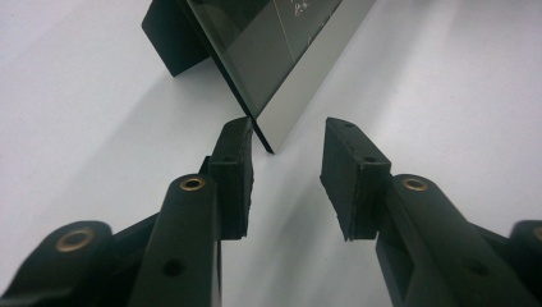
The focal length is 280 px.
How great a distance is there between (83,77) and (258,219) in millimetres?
170

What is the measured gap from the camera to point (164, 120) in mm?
171

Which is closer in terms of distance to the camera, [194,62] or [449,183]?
[449,183]

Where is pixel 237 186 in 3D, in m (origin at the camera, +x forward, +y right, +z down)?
(0.080, -0.010, 0.009)

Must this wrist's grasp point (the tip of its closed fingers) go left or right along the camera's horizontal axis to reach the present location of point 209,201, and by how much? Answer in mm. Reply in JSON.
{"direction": "left", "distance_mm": 20}

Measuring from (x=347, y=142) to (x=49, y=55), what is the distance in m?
0.248

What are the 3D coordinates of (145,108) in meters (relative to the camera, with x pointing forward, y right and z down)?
(0.179, -0.081, -0.030)

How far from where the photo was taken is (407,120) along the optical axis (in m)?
0.150

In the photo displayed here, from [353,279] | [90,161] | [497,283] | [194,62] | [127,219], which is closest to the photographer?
[497,283]

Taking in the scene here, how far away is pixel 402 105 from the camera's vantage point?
0.155m

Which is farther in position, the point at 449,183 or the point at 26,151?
the point at 26,151

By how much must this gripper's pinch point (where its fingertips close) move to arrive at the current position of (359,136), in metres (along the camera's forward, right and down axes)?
(-0.017, 0.024, -0.001)

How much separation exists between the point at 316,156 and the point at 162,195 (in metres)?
0.084

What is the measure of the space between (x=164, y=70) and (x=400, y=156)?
6.33 inches

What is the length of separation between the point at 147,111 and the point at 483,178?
0.623ft

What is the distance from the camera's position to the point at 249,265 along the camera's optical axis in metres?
0.126

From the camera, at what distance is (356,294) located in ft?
0.379

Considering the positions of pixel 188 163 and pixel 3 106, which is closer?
pixel 188 163

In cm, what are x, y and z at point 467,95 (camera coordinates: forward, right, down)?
(15.3, 10.9, -3.2)

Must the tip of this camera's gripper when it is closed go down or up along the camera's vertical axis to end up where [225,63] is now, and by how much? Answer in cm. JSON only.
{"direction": "up", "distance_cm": 2.9}

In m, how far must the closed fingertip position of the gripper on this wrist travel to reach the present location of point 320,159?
0.045

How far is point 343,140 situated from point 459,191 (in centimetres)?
8.1

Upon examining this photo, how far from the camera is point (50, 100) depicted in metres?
0.193

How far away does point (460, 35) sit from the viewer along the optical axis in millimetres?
174

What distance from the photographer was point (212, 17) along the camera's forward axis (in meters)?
0.093

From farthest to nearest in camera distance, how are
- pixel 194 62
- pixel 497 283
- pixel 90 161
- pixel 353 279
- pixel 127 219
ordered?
pixel 194 62
pixel 90 161
pixel 127 219
pixel 353 279
pixel 497 283

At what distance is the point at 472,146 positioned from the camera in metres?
0.139
